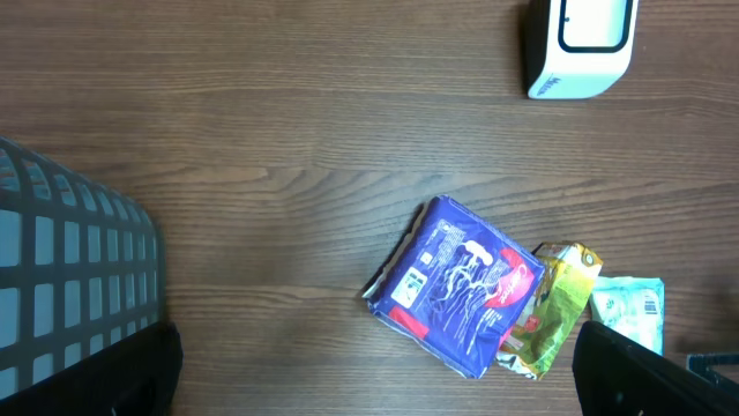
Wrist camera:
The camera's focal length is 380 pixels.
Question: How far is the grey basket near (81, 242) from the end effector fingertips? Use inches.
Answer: Roughly 9.0 inches.

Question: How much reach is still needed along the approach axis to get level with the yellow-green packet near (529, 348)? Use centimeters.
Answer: 18.7 centimeters.

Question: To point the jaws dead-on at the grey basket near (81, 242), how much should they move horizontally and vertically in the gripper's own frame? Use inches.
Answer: Move the gripper 7.2 inches left and 1.9 inches down.

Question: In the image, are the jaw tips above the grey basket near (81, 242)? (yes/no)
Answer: No.

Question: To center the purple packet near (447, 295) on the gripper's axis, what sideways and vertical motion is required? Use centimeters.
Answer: Move 6.8 centimeters right and 14.7 centimeters down.

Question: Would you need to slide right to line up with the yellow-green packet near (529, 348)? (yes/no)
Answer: yes

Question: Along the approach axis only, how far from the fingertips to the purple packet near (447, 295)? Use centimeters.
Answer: The purple packet near (447, 295) is 20.0 centimeters ahead.

